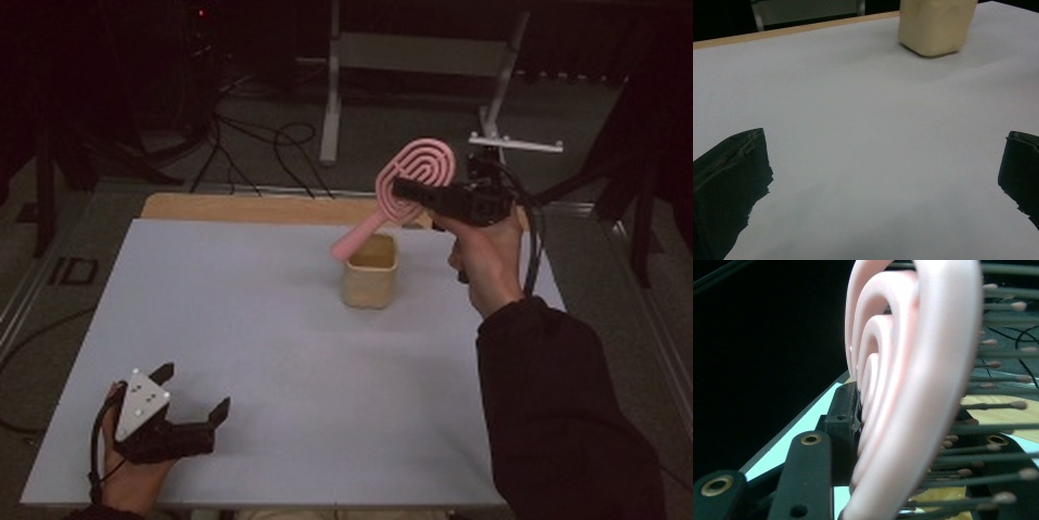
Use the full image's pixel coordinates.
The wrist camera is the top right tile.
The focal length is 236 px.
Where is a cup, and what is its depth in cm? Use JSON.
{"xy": [936, 25], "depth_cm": 30.3}
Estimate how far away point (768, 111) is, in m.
0.241
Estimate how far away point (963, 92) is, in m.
0.272
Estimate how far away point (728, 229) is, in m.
0.066
